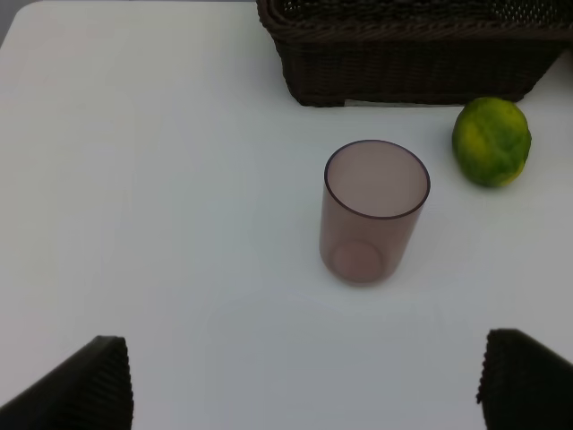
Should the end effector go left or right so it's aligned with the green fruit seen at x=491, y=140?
right
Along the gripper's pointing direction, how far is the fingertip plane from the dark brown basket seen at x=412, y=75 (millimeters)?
about 397 mm
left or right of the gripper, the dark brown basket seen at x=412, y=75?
right
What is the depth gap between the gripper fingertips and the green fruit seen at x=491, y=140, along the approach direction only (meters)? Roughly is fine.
about 0.32 m
